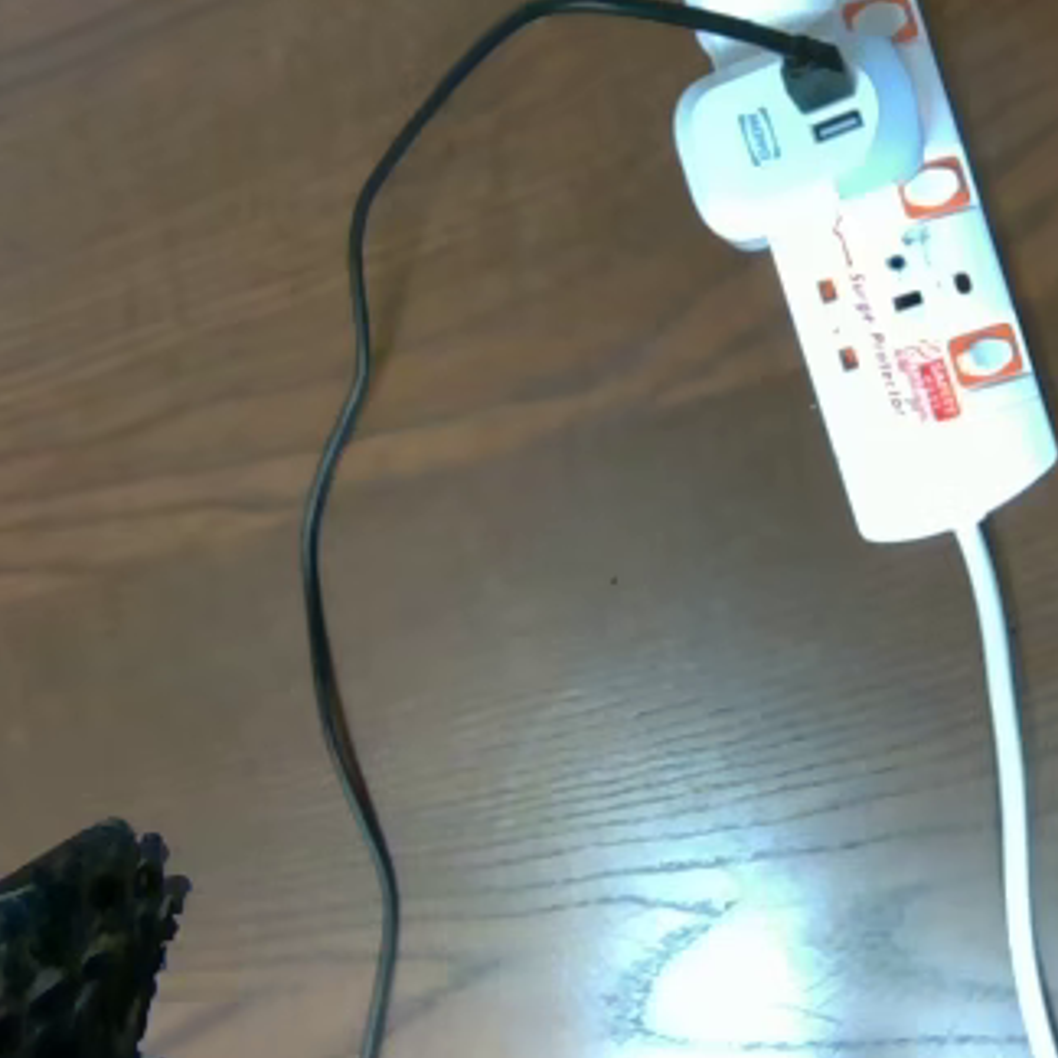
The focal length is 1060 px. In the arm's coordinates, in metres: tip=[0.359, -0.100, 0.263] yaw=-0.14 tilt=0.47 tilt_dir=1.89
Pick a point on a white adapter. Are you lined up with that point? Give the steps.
White adapter: at (752, 145)
Going straight down, the gripper lands at: (825, 580)
Gap right in the image ≈ -0.017 m
Gap up in the image ≈ 0.129 m
Image right, in the arm's axes = (cos(yaw), sin(yaw)) = (cos(-0.14), sin(-0.14)) = (0.990, -0.140)
Image up, in the arm's axes = (-sin(yaw), cos(yaw)) = (0.140, 0.990)
Move = gap right × image right + gap up × image up = -0.017 × (0.990, -0.140) + 0.129 × (0.140, 0.990) = (0.001, 0.130) m
Goal = tip + move = (0.359, -0.100) + (0.001, 0.130) = (0.360, 0.030) m
Distance to move = √(0.001² + 0.130²) = 0.130 m
Lined up (within 0.02 m)? 0.130 ≥ 0.02, so no
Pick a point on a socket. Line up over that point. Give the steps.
Socket: at (896, 279)
Going straight down, the gripper lands at: (825, 580)
Gap right in the image ≈ 0.023 m
Gap up in the image ≈ 0.096 m
Image right, in the arm's axes = (cos(yaw), sin(yaw)) = (cos(-0.14), sin(-0.14)) = (0.990, -0.140)
Image up, in the arm's axes = (-sin(yaw), cos(yaw)) = (0.140, 0.990)
Move = gap right × image right + gap up × image up = 0.023 × (0.990, -0.140) + 0.096 × (0.140, 0.990) = (0.036, 0.092) m
Goal = tip + move = (0.359, -0.100) + (0.036, 0.092) = (0.395, -0.008) m
Distance to move = √(0.036² + 0.092²) = 0.099 m
Lined up before moving (within 0.02 m)? 0.099 ≥ 0.02, so no
